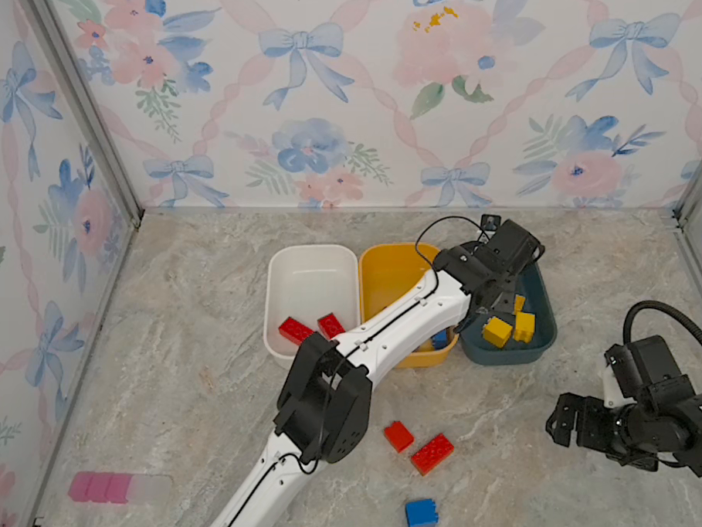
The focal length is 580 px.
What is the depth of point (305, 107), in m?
1.074
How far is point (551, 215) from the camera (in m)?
1.233
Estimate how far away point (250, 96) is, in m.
1.061
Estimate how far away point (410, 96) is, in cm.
106.1
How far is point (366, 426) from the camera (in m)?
0.646
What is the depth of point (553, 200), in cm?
125.5
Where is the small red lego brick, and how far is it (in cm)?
(400, 437), 91.3 cm
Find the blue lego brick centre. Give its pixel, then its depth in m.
(423, 513), 0.844 m
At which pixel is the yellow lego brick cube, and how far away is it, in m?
(497, 332), 1.012 m
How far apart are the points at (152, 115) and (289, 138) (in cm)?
25.6
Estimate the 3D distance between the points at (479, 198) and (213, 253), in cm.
57.3
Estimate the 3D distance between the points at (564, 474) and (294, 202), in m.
0.751
